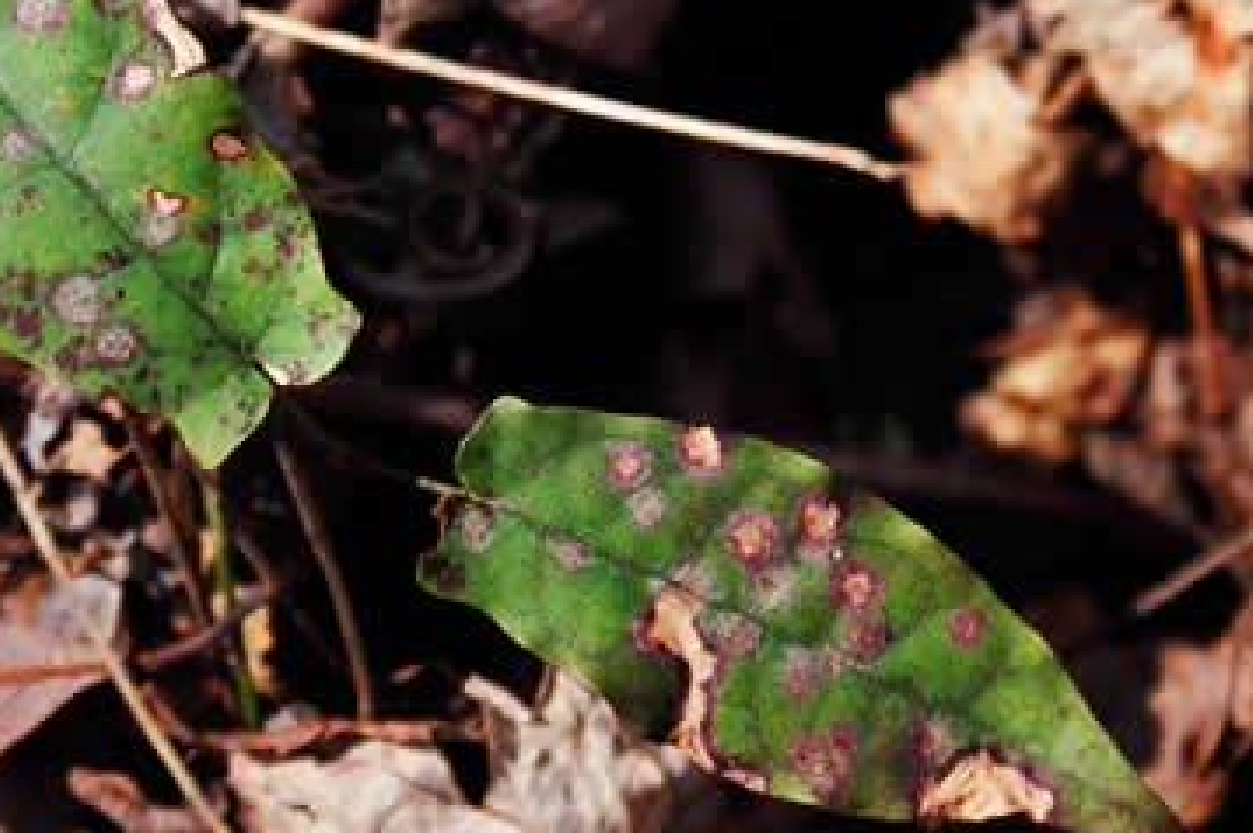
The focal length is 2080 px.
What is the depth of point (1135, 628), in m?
0.21
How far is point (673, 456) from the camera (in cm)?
15.5
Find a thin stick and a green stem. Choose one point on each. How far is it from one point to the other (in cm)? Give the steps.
Thin stick: at (572, 99), depth ~ 18.3 cm
Green stem: at (229, 600), depth ~ 17.7 cm
Difference in the image plane ~ 5.3 cm
Depth difference = 18.3 - 17.7 = 0.6 cm
Distance = sqrt(difference in the image plane**2 + depth difference**2) = sqrt(5.3**2 + 0.6**2) = 5.3 cm
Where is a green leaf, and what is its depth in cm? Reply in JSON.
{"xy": [778, 624], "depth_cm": 15.5}
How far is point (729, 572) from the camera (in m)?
0.15
